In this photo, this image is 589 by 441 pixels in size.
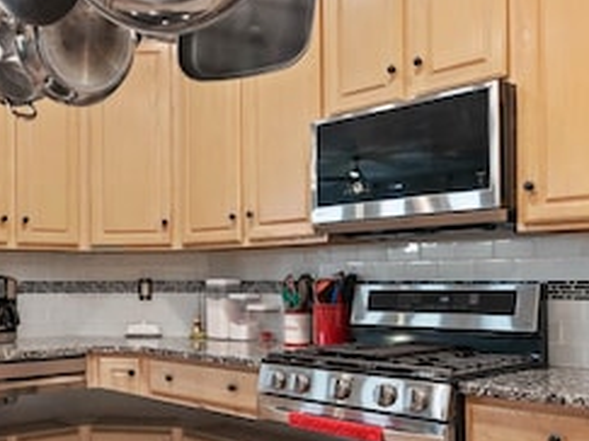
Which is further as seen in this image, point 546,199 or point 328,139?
point 328,139

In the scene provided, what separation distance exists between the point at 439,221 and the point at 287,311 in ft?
2.84

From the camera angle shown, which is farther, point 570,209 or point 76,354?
point 76,354

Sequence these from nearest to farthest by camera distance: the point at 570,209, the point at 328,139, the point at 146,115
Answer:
the point at 570,209, the point at 328,139, the point at 146,115

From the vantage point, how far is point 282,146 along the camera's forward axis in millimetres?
3265

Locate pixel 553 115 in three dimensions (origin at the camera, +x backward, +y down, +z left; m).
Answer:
(-2.52, -0.31, -0.76)

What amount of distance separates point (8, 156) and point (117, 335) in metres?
1.11

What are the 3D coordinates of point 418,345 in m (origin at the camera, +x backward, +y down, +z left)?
(-2.92, 0.46, -0.44)

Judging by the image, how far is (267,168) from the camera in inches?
130

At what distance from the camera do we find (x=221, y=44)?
4.74 feet

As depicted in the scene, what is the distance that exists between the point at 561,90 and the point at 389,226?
0.70 meters

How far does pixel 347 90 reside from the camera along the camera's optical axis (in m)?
3.04

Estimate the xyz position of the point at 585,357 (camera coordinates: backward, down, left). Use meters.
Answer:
(-2.69, 0.45, -0.93)

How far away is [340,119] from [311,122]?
0.20m

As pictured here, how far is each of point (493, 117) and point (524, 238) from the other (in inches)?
20.7

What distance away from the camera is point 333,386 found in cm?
250

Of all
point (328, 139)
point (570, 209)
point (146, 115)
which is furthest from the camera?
point (146, 115)

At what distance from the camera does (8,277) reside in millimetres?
3512

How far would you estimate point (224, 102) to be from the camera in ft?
11.4

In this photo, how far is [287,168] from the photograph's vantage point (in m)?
3.24

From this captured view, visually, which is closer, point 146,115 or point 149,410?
point 149,410

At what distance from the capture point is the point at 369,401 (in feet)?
7.88

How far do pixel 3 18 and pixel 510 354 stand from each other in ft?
6.59
